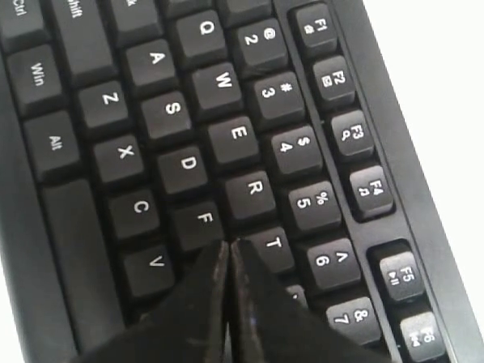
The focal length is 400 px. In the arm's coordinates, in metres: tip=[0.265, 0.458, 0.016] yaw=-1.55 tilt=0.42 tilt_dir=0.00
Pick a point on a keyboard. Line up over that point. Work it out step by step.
Keyboard: pixel (152, 130)
Going straight down, the gripper lands at: (228, 285)
Error right in the image ≈ -0.026 m
Error up in the image ≈ 0.050 m
Image right, in the arm's axes = (cos(yaw), sin(yaw)) = (cos(-1.55), sin(-1.55)) = (0.021, -1.000)
Image up, in the arm's axes = (-sin(yaw), cos(yaw)) = (1.000, 0.021)
Move = error right · image right + error up · image up = -0.026 · (0.021, -1.000) + 0.050 · (1.000, 0.021) = (0.049, 0.027) m
New position = tip + move = (0.265, 0.458) + (0.049, 0.027) = (0.314, 0.485) m
Length of the move = √(0.049² + 0.027²) = 0.056 m
Lined up to begin with (within 0.02 m)? 0.056 ≥ 0.02, so no
